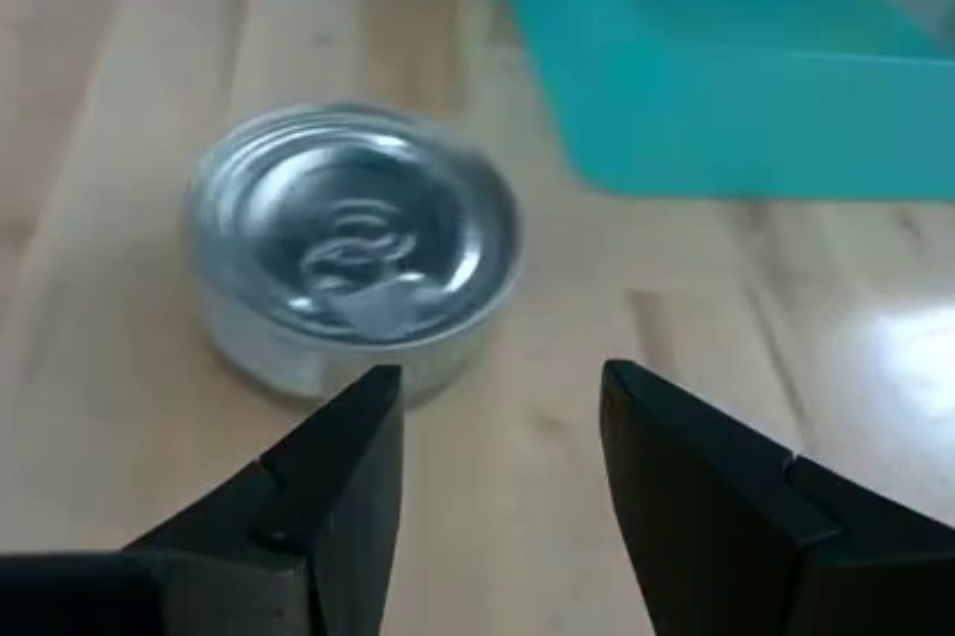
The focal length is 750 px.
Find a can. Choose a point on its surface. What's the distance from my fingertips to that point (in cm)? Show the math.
Where the fingertips would meet: at (519, 403), depth ≈ 10.9 cm
Can: at (352, 233), depth ≈ 19.0 cm
Ahead = object depth - fingertip depth = 19.0 - 10.9 = 8.1 cm
Right of the fingertips ≈ -3.4 cm
Down from the fingertips ≈ -3.0 cm
Straight-line distance = √(ahead² + right² + down²) = √(8.1² + (-3.4)² + (-3.0)²) = 9.3 cm
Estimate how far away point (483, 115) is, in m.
0.28
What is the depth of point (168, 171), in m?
0.23
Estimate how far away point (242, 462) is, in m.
0.18
